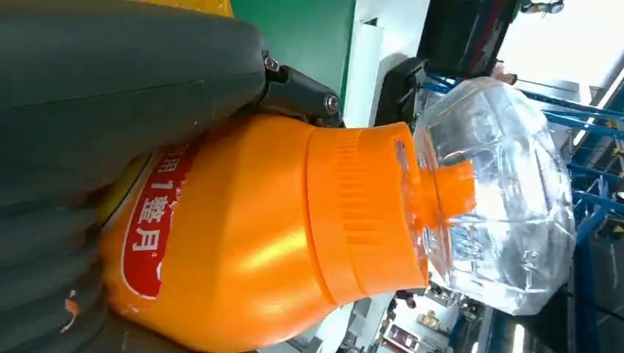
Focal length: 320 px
Which one is closer to the lens, the spot at (383,120) or the spot at (465,73), in this image?
spot at (383,120)
So how far away from us is the spot at (274,41) in this picture? Measure in cm.
43.5
